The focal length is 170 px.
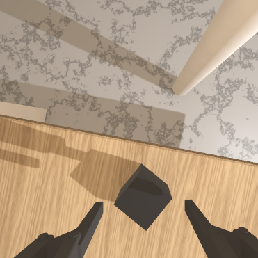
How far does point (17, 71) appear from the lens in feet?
3.433

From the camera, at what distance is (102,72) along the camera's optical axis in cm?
99.0

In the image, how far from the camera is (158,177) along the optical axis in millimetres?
187

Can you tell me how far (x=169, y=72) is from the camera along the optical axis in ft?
3.102

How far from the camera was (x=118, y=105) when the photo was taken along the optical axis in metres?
0.982

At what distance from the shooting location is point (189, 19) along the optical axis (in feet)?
3.044

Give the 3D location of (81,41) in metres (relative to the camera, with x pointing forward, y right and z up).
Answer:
(1.001, -0.254, 0.493)

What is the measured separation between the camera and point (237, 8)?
0.850 ft

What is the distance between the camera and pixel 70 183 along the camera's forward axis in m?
0.199

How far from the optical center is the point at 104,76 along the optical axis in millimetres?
989
